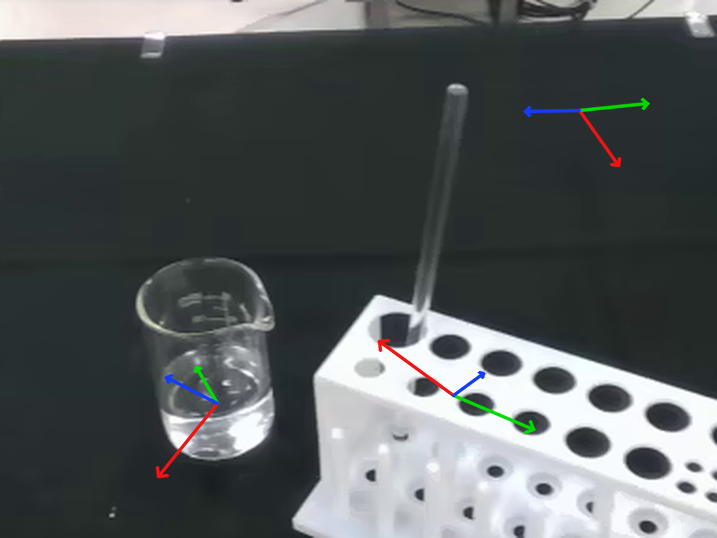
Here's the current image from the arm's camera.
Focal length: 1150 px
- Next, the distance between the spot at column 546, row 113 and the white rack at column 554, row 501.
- roughly 0.457 m
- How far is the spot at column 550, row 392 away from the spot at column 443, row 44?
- roughly 0.515 m
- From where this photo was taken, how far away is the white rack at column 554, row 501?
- roughly 0.562 m
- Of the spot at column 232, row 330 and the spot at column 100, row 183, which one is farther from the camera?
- the spot at column 100, row 183
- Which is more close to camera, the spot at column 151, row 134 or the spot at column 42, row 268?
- the spot at column 42, row 268
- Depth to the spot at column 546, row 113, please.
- roughly 0.946 m
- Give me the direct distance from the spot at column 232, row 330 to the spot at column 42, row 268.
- roughly 0.257 m
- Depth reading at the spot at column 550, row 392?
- roughly 0.607 m
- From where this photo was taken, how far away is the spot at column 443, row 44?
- roughly 1.044 m
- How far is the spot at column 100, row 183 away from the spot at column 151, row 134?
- roughly 0.075 m
